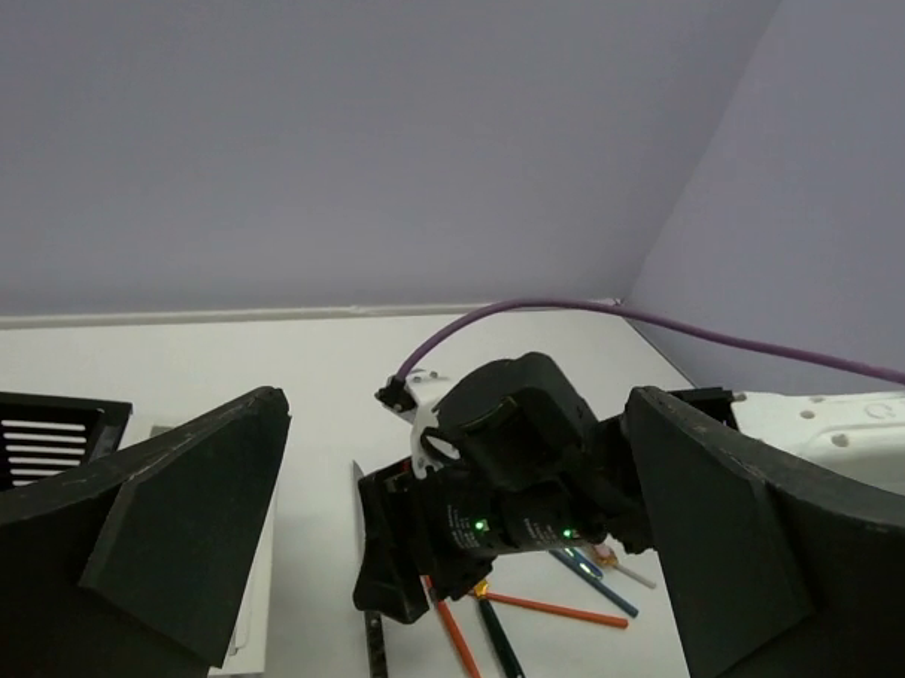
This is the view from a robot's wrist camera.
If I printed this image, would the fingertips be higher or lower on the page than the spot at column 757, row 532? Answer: Higher.
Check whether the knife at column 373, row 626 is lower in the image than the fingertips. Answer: Yep.
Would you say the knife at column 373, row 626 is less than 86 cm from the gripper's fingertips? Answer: Yep.
